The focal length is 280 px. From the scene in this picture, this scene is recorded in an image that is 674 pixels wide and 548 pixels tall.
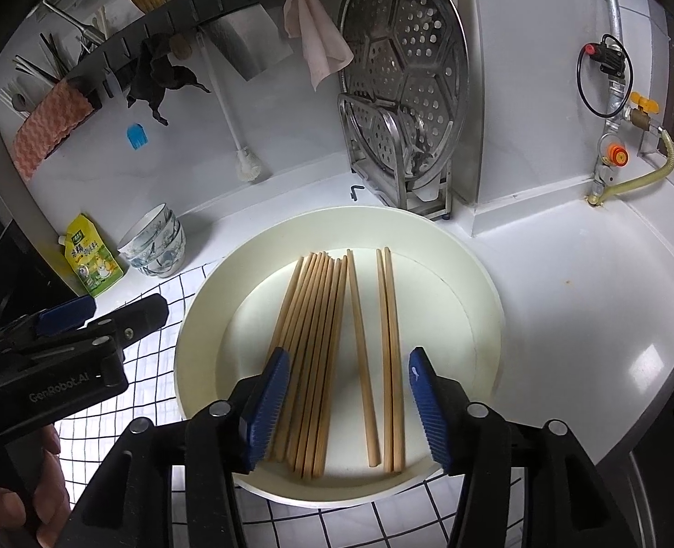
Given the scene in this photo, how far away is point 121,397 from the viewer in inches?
11.69

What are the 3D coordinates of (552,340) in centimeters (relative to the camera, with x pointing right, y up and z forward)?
(23.2, -6.8, 23.3)

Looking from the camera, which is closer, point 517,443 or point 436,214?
point 517,443

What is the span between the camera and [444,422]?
0.228ft

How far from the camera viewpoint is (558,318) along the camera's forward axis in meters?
0.25

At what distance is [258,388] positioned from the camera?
85mm

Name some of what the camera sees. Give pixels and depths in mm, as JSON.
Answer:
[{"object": "chopsticks", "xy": [315, 345], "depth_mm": 270}, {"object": "tray", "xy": [480, 294], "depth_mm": 225}]

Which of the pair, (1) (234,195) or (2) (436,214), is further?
(1) (234,195)

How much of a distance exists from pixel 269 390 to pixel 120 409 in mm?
384

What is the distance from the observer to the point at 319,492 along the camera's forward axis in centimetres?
15.9

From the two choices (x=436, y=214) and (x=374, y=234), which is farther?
(x=436, y=214)

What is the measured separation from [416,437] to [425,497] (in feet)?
0.19

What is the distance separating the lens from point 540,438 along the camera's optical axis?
0.186 ft

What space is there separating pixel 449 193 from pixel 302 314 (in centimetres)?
25.4

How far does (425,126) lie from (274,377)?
273 millimetres

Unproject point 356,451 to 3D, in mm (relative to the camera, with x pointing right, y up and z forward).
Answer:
(15, -143, 196)

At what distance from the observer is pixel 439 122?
0.23 meters

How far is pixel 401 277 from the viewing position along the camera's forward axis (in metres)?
0.30
